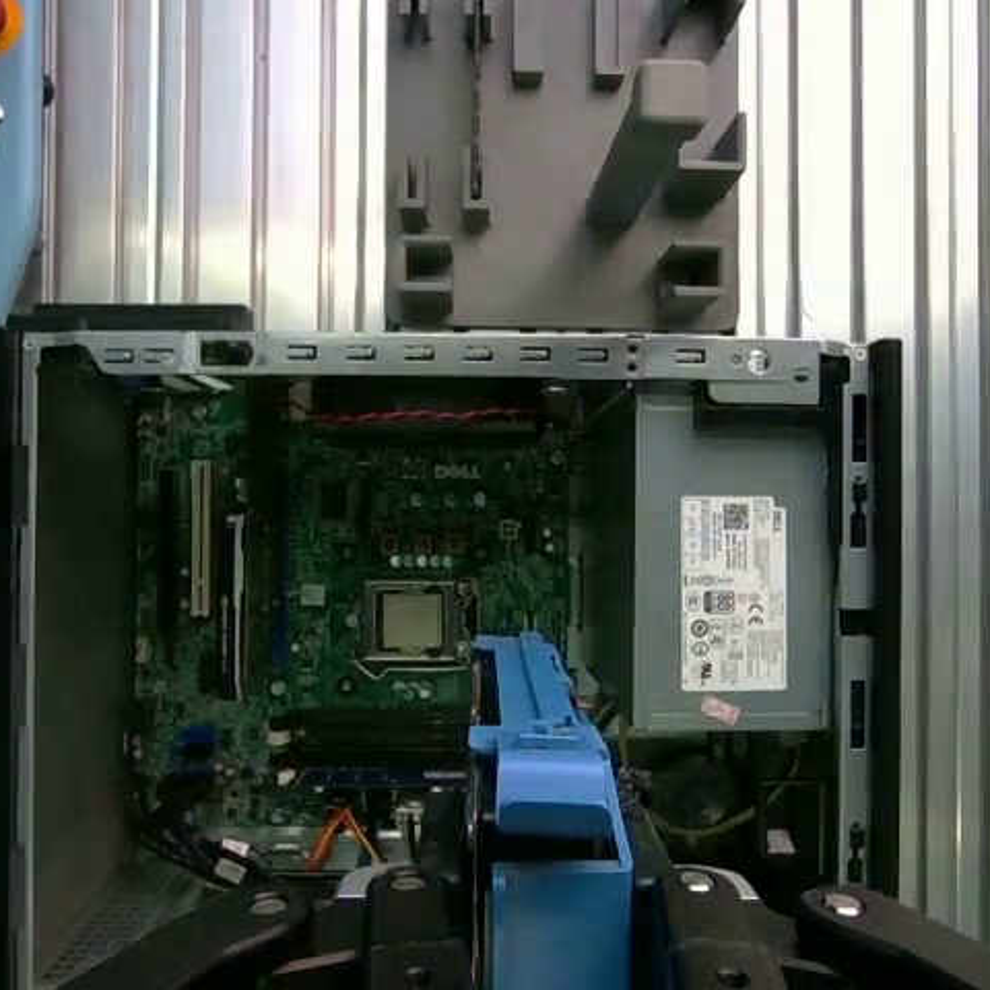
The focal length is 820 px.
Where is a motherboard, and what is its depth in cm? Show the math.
Pixel: (328, 557)
Endpoints: (137, 606), (568, 609)
Span in pixels = √((568 - 137)² + (609 - 606)²) = 431 px
True span ≈ 24.2 cm
Depth = focal length × true span / span in pixels = 820 × 24.2 / 431 = 46.0 cm
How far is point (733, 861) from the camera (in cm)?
44.9
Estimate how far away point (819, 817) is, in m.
0.33
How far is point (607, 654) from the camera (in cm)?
38.7
